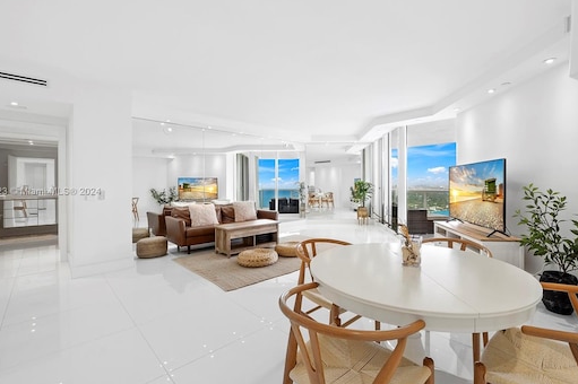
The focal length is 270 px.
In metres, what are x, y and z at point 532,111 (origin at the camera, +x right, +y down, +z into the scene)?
(3.19, -1.06, 3.23)

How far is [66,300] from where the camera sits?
10.8 feet

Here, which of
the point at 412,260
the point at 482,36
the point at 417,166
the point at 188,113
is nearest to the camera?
the point at 412,260

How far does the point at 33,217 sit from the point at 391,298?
373 inches

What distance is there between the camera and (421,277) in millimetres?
1435

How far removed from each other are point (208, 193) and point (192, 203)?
60cm

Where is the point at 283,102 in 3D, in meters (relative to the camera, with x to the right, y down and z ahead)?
(-0.06, -1.62, 4.95)

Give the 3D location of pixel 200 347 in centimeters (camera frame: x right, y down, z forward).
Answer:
(-67, 123, 224)

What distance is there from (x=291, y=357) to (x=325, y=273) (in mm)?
430

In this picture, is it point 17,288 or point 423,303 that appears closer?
point 423,303

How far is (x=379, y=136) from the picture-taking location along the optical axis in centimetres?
734

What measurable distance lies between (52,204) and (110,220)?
4.87 metres

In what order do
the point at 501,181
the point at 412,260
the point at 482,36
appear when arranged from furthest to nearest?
1. the point at 501,181
2. the point at 482,36
3. the point at 412,260

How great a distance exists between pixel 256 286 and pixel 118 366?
1659mm

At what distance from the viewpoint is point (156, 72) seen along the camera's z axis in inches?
150

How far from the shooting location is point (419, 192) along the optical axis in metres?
6.94

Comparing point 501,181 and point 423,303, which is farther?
point 501,181

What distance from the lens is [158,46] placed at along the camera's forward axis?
310cm

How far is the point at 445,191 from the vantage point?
6.95 metres

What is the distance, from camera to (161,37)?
2905 millimetres

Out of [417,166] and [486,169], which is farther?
[417,166]

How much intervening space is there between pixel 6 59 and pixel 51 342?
10.6 ft

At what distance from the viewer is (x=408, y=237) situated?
166cm
